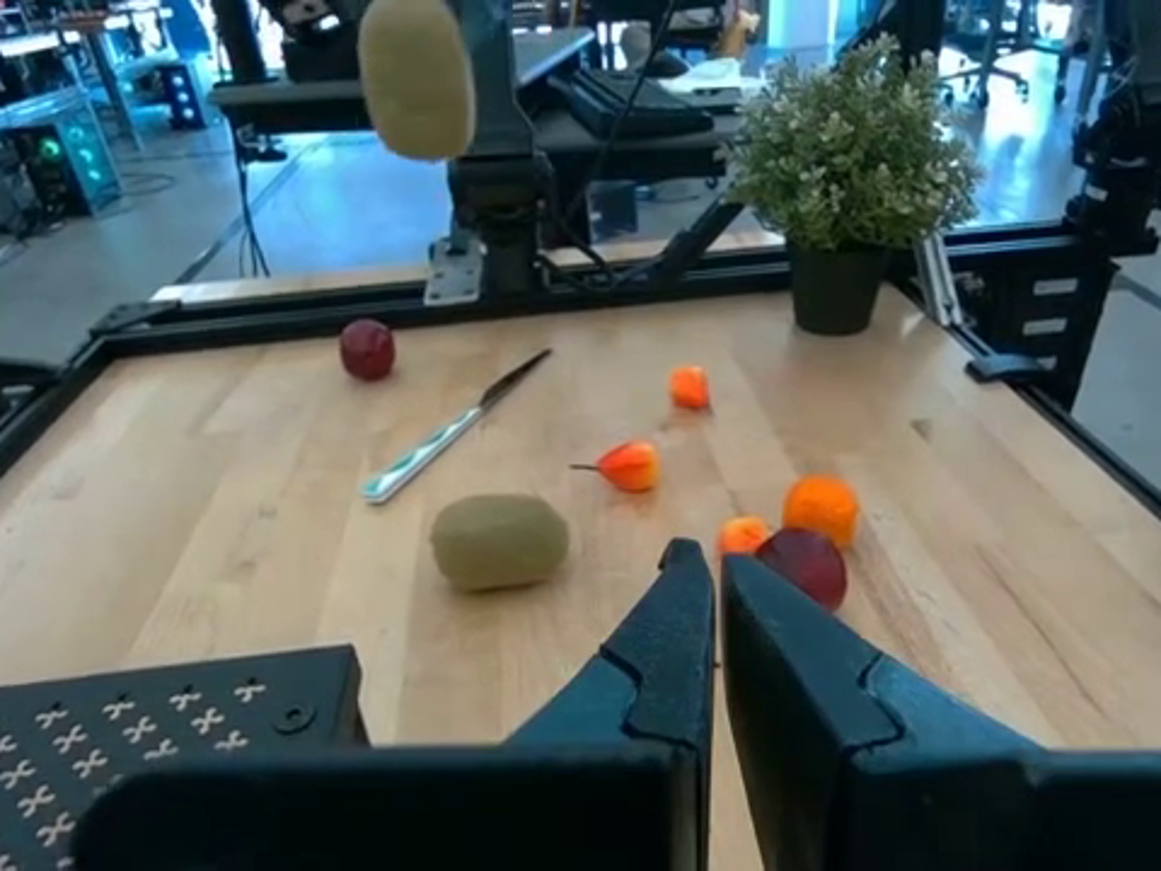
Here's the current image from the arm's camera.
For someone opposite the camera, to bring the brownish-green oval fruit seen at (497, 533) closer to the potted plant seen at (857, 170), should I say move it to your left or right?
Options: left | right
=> left
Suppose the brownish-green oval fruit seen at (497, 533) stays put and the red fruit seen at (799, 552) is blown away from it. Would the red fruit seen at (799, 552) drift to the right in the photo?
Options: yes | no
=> yes
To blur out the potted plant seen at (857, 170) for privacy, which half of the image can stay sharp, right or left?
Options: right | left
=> left
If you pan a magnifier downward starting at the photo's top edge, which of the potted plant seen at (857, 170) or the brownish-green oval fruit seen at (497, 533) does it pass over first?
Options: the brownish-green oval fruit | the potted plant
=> the potted plant
